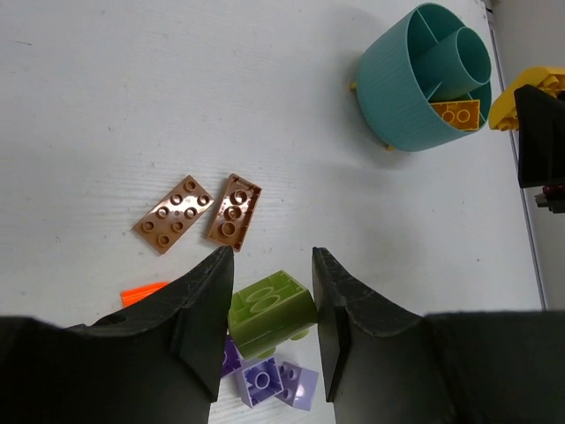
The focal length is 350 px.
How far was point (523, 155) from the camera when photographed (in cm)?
27.3

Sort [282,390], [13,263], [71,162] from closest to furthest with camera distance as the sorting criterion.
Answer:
[13,263] → [71,162] → [282,390]

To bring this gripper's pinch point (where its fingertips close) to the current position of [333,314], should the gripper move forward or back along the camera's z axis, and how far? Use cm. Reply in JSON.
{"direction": "back", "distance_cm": 7.0}

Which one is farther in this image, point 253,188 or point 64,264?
point 253,188

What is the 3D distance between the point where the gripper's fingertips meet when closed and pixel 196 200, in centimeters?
16.1

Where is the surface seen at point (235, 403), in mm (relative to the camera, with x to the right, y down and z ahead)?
(-42, 157, 290)

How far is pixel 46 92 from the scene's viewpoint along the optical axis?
256mm

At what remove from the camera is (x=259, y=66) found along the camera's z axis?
359 millimetres

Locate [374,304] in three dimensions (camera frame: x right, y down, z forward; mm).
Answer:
(22, 21, 83)

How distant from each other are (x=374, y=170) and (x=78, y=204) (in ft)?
1.03

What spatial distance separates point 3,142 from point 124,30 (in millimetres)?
135

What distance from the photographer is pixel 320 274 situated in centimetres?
11.1

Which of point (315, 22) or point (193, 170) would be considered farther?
point (315, 22)

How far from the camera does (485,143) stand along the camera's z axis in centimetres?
56.8

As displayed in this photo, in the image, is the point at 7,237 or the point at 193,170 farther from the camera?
the point at 193,170

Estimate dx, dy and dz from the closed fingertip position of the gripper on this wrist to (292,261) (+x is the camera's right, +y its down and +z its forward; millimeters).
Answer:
(13, 28, 191)

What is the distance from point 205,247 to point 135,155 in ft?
0.31

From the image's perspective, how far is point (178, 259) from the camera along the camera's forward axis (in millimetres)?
285

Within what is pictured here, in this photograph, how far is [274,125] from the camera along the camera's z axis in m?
0.36

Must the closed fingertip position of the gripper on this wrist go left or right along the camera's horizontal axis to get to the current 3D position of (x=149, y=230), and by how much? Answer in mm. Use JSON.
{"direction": "left", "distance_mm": 99}

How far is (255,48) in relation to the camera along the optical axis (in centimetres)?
36.0

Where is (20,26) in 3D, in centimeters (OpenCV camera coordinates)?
(-19.6, -14.1, 25.4)

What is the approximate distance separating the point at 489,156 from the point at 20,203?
2.044 feet

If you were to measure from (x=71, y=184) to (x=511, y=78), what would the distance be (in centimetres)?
79.3

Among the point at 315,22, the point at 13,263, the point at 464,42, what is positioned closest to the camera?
the point at 13,263

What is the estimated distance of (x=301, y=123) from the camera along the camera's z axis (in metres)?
0.38

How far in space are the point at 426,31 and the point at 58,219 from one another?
39.1cm
